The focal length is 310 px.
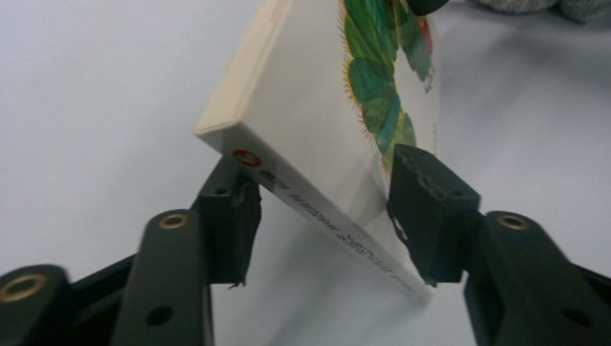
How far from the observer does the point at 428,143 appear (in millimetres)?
175

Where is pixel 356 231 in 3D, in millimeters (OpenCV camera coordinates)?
(15, 17, 93)

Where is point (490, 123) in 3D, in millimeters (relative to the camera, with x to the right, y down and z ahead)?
(121, -33, 204)

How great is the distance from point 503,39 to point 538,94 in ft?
0.183

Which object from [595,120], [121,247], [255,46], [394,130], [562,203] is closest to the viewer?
[255,46]

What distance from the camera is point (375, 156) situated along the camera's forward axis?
0.106 metres

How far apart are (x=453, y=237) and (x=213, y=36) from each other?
211 mm

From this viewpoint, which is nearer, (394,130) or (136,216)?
(394,130)

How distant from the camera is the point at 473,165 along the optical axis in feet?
0.617

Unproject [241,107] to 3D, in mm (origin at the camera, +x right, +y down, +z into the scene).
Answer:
(-13, -14, 65)

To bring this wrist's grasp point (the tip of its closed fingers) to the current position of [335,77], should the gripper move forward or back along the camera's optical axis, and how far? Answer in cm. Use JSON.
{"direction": "back", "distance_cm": 2.0}

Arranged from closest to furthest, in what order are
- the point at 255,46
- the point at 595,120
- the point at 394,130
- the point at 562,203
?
the point at 255,46
the point at 394,130
the point at 562,203
the point at 595,120

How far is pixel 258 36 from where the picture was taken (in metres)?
0.077

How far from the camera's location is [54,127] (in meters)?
0.181

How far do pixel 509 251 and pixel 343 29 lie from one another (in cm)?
7.6

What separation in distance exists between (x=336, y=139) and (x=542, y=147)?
179 millimetres

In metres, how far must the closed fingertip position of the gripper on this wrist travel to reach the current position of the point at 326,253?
0.060

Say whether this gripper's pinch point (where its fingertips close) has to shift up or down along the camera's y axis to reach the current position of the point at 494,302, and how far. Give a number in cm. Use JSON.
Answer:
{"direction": "down", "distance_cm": 2.6}

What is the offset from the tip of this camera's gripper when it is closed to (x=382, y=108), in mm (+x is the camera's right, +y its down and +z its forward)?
(20, -27, 9)

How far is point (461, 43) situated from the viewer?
238 mm

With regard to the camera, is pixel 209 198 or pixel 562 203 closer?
pixel 209 198

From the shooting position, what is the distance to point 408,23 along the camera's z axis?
17.2cm

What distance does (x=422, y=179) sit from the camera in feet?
0.280

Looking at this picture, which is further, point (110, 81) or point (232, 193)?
point (110, 81)

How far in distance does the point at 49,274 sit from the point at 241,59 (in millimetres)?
60

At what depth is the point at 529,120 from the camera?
0.680 ft

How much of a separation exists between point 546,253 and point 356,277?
0.100m
